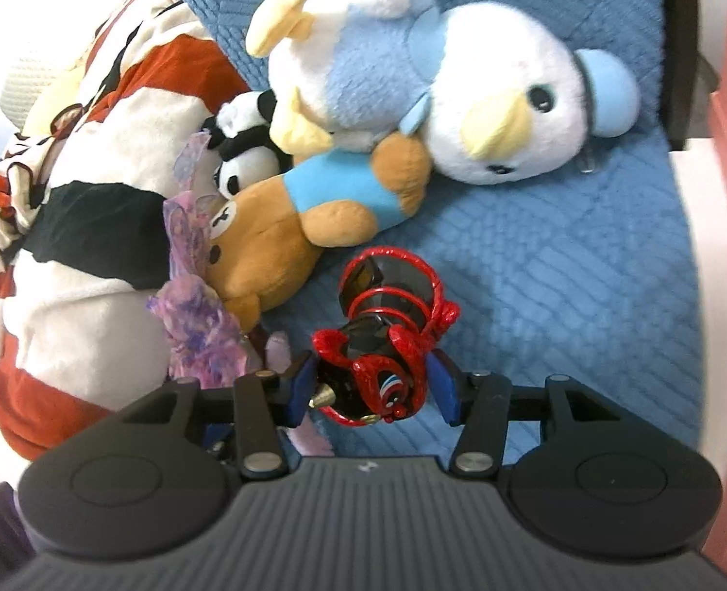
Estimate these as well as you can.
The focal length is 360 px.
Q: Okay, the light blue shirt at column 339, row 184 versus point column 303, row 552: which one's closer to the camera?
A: Point column 303, row 552.
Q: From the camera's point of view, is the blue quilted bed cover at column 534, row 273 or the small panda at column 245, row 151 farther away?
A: The small panda.
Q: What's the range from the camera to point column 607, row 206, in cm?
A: ~21.0 cm.
